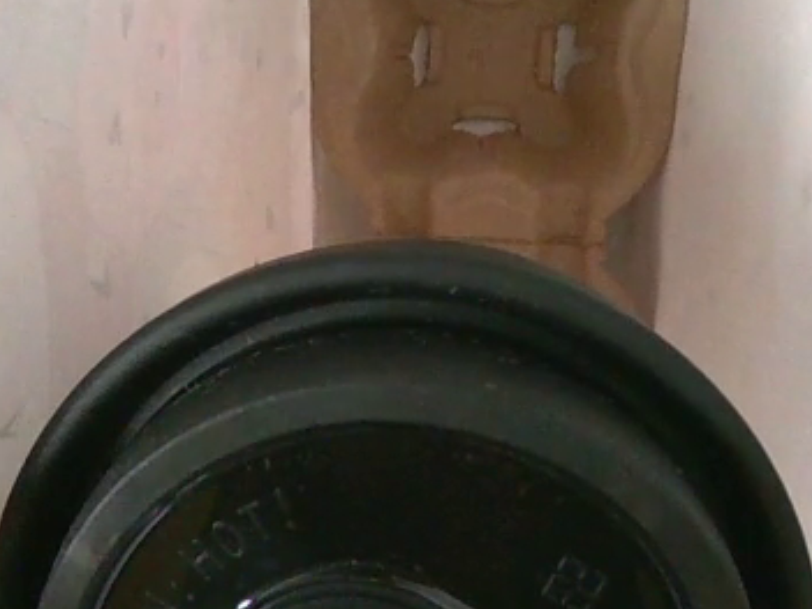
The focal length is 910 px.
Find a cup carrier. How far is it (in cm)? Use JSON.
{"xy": [498, 42], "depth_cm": 29.8}
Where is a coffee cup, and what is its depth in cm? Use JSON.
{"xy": [399, 563], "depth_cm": 8.0}
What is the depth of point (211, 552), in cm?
8.0
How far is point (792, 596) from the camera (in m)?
0.093
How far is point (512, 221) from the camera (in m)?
0.274
